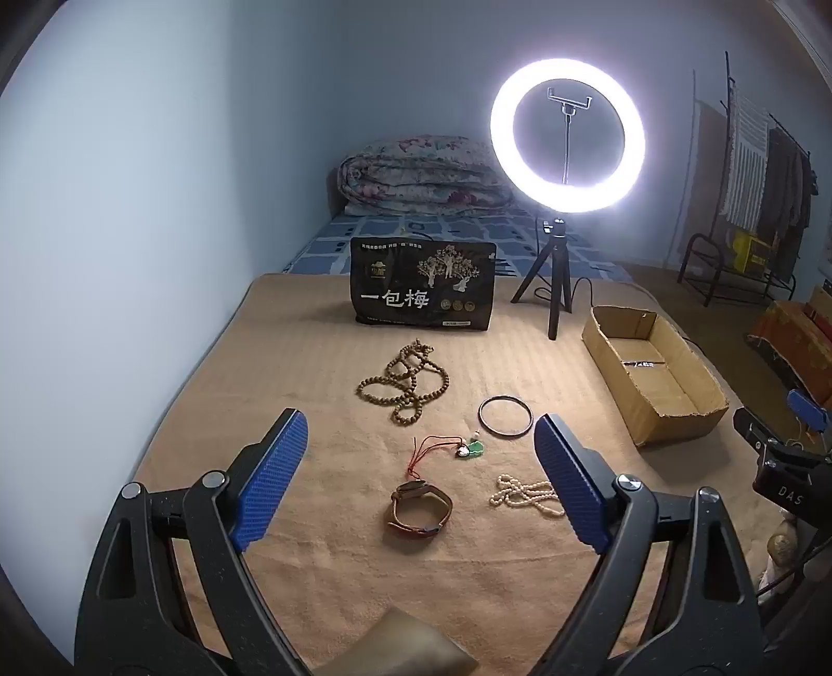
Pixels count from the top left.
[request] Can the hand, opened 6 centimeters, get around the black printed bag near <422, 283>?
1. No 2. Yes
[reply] 1
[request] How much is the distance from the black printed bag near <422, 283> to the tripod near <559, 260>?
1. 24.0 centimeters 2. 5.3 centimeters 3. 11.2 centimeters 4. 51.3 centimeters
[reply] 1
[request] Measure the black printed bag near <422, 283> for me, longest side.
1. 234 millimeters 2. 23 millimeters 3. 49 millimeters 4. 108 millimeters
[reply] 1
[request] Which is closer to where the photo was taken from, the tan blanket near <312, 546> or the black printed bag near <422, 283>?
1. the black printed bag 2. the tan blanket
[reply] 2
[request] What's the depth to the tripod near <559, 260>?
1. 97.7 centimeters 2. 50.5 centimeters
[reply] 2
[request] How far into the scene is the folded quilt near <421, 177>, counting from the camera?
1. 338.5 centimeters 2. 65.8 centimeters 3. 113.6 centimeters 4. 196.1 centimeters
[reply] 3
